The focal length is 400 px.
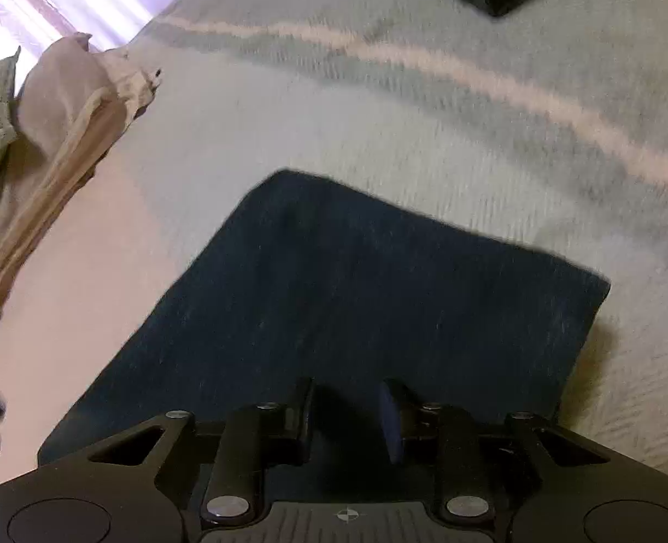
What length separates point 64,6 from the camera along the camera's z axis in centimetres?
100.2

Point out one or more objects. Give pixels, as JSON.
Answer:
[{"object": "beige pillow", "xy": [70, 114]}, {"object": "pale woven bedspread", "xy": [512, 142]}, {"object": "dark blue pants", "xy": [342, 295]}]

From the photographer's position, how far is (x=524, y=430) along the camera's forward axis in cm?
7.5

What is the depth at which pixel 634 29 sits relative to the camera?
19.0 cm

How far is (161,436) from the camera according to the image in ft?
0.25

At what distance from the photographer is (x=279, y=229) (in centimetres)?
18.6

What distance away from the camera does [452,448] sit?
71 millimetres

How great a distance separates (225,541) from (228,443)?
1.12 inches

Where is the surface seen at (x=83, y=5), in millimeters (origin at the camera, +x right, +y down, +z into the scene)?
(-942, -1020, 1053)

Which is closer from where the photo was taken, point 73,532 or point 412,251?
point 73,532

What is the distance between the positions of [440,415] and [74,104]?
663 mm

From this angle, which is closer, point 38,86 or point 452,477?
point 452,477

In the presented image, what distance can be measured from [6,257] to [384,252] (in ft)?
1.96

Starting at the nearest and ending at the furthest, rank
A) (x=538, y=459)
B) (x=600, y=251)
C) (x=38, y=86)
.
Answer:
(x=538, y=459) → (x=600, y=251) → (x=38, y=86)

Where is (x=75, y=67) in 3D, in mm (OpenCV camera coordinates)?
(-431, -346, 509)

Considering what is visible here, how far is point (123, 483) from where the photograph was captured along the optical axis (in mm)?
57

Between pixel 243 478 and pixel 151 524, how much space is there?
1.9 cm

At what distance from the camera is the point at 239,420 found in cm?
8.5
